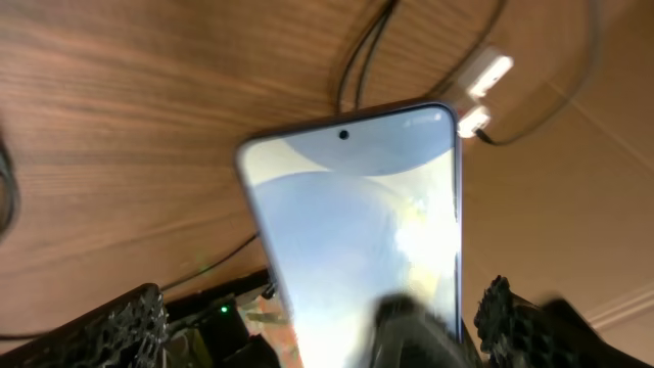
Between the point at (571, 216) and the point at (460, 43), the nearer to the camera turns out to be the point at (460, 43).
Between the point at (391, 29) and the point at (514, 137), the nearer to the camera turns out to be the point at (391, 29).
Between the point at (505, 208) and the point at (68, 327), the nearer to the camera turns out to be the point at (68, 327).
